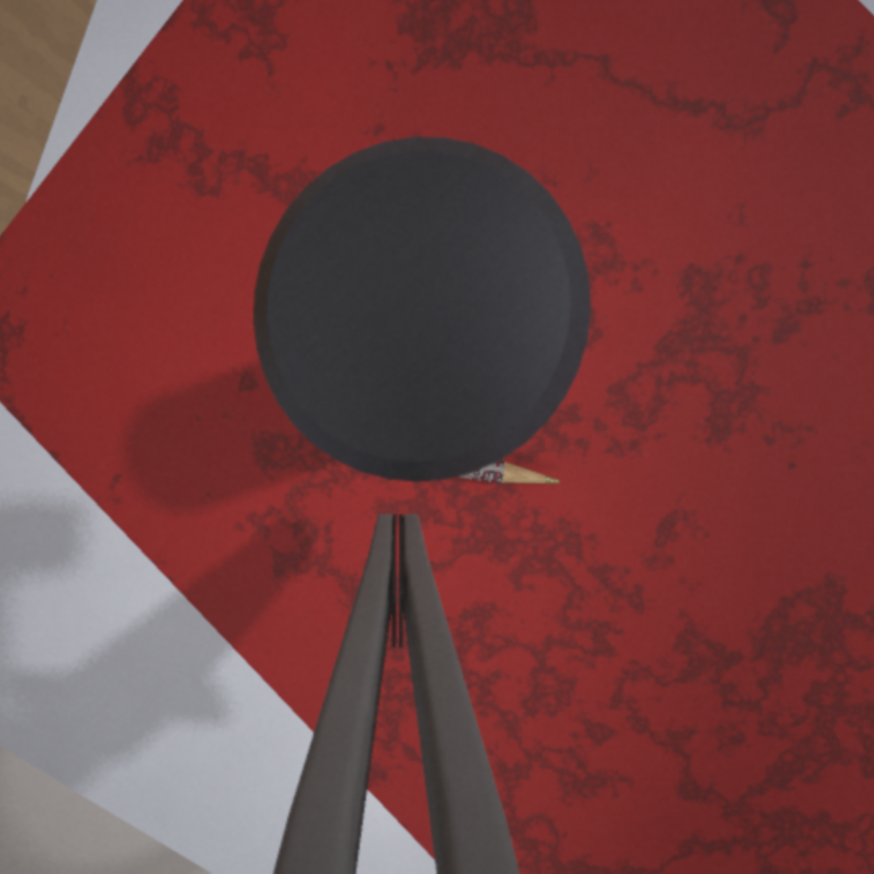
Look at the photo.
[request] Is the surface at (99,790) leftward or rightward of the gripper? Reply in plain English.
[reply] With the gripper as reference, the surface at (99,790) sits to the left.
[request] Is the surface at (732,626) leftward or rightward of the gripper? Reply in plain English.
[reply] With the gripper as reference, the surface at (732,626) sits to the right.
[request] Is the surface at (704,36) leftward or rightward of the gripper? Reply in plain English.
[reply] With the gripper as reference, the surface at (704,36) sits to the right.
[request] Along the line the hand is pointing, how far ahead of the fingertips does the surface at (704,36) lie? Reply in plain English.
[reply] For the fingertips to be even with the surface at (704,36), the arm must advance 4.3 in.
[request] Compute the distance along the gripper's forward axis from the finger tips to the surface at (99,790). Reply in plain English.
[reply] Depth-wise, along the approach, the surface at (99,790) lies in front of the fingers by 0.7 in.
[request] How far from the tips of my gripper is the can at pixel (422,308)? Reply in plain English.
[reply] Distance from the claw tips to the can at pixel (422,308) is estimated at 3.7 in.
